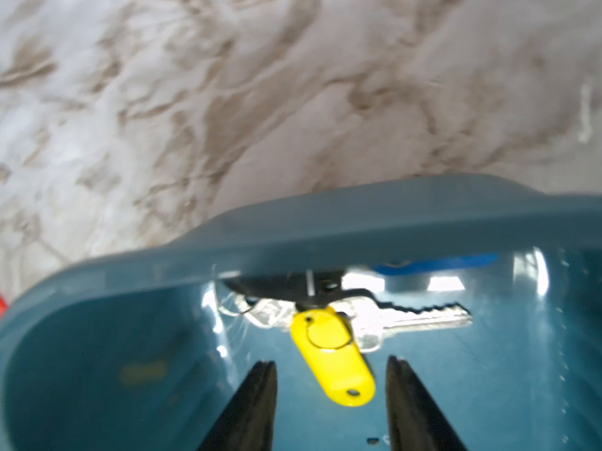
Estimate how far the yellow-tagged key located at (x=321, y=334) sits to the left or right of the gripper tips.
5 mm left

Determine the axial distance between the fingertips and the yellow-tagged key located at (x=321, y=334).
23 mm

